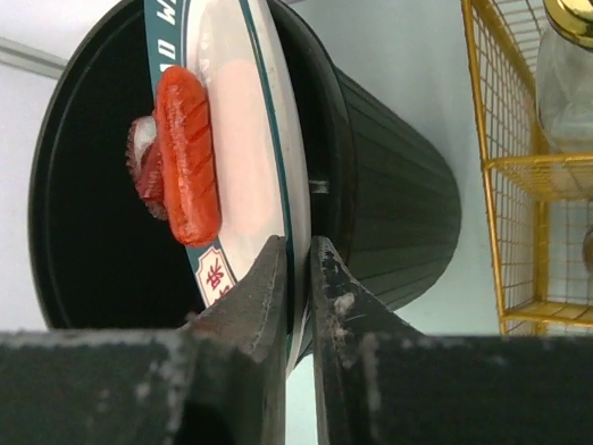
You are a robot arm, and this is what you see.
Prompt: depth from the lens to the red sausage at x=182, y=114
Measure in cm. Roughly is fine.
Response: 22 cm

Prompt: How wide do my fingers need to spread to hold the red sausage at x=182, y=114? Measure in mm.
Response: 24 mm

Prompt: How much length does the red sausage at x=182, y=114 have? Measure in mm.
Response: 83 mm

